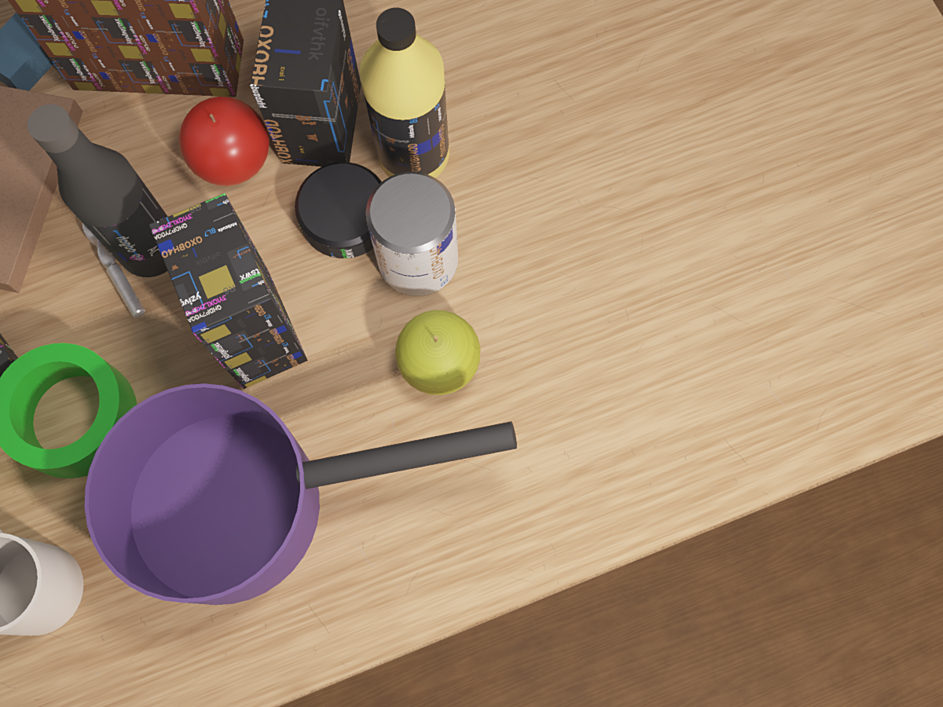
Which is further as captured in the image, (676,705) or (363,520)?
(676,705)

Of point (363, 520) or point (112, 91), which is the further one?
point (112, 91)

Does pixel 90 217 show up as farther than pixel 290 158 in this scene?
No

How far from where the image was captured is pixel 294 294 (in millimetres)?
930

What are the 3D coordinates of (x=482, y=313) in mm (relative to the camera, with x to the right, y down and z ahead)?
(10, -36, 922)

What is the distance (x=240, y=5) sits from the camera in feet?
3.340

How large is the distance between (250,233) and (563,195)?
0.296m

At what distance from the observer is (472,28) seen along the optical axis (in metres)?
1.008

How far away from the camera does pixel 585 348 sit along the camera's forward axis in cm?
91.2

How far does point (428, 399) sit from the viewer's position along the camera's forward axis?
900mm

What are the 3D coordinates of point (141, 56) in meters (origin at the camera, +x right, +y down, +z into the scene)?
(-0.303, -0.272, 0.928)

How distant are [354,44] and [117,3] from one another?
0.778ft

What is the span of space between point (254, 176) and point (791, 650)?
4.150 ft

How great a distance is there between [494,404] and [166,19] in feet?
1.435

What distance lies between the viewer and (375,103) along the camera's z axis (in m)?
0.832

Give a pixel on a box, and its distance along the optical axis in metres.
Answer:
[307,80], 0.835 metres

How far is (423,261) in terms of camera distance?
0.847 metres

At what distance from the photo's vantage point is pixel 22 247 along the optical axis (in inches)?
36.30
